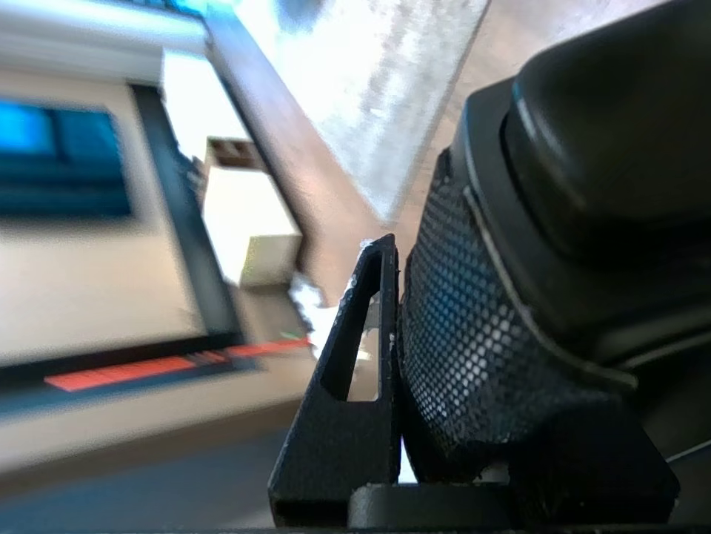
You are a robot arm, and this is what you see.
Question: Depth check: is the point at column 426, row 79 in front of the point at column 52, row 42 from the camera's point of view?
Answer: yep

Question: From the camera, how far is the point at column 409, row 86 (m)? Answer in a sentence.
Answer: The distance between the lens and the point at column 409, row 86 is 1.92 m.

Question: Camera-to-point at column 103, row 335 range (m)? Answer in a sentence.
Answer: From the lens, the point at column 103, row 335 is about 2.31 m away.

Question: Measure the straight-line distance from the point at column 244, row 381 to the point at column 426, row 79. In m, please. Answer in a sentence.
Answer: distance from the point at column 244, row 381 to the point at column 426, row 79 is roughly 1.60 m

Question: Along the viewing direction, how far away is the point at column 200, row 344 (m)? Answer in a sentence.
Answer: Looking through the camera, the point at column 200, row 344 is about 2.47 m away.

